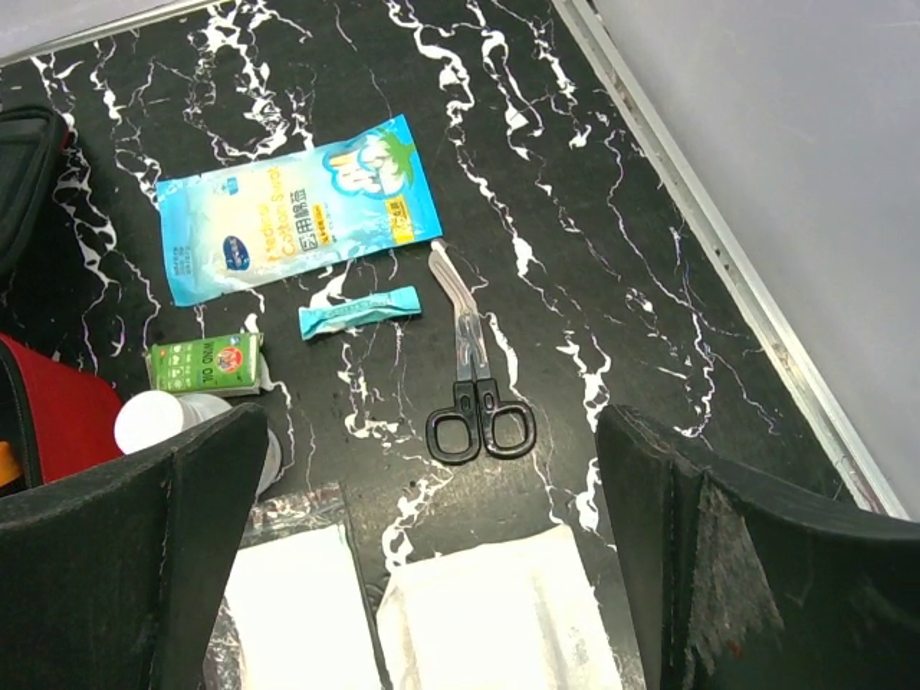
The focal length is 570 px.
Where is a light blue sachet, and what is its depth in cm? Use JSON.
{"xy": [400, 302], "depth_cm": 34.9}
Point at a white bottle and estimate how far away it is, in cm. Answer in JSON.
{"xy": [154, 416], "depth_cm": 23.1}
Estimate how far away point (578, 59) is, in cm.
41.9
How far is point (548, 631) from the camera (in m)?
0.288
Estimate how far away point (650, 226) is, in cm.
37.1
